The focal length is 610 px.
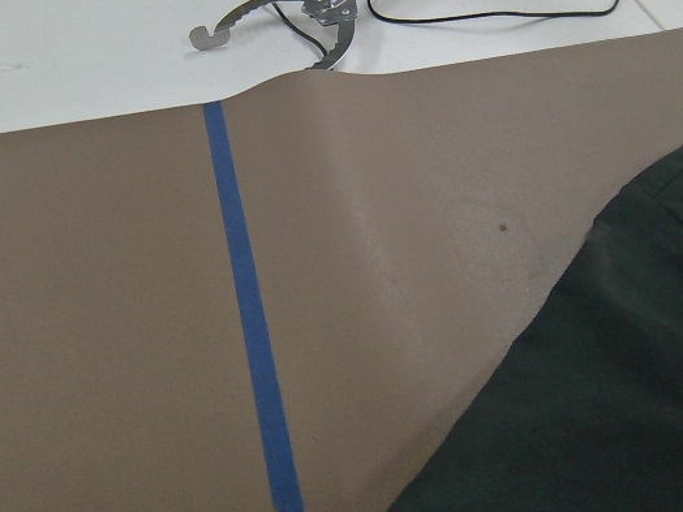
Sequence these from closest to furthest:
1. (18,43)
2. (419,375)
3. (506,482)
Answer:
(506,482) → (419,375) → (18,43)

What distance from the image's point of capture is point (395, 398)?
0.24 m

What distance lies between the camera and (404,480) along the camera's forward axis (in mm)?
219

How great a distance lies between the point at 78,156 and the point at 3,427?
0.452ft

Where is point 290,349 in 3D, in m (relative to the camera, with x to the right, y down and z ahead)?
(-0.021, 0.038, 0.246)

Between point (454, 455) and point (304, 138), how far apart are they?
171mm

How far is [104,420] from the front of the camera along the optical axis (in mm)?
227

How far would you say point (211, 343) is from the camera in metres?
0.25

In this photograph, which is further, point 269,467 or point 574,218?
point 574,218

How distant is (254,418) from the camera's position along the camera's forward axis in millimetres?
229

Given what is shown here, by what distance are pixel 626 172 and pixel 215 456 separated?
237 millimetres

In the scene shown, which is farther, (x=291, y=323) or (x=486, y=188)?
(x=486, y=188)

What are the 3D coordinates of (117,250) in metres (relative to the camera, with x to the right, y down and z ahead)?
(-0.101, -0.002, 0.270)

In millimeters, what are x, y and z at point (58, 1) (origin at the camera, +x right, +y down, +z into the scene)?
(-262, -235, 546)

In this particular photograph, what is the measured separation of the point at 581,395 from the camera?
0.23 meters

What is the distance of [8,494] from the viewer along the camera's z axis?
0.21 meters

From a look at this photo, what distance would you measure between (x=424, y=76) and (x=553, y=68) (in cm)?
7.5

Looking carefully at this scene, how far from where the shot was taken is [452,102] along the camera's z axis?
13.05 inches

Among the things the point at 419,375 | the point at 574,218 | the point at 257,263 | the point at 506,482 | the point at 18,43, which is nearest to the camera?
the point at 506,482

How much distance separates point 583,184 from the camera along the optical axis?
0.990ft

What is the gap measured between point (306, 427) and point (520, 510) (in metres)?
0.08

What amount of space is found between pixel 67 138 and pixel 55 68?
23.0 centimetres

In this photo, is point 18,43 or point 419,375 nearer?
point 419,375
